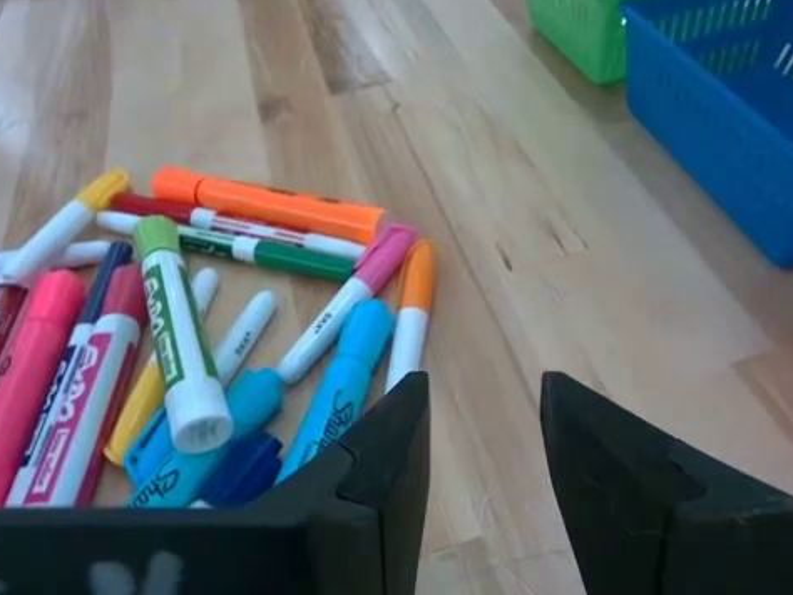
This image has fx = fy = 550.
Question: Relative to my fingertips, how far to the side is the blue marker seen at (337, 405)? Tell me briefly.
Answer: It comes to 4.4 cm left.

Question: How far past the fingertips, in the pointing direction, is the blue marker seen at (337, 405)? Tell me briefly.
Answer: About 6.7 cm along the axis.

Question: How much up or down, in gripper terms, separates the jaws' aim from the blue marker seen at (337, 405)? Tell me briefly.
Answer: Move 4.5 cm down.

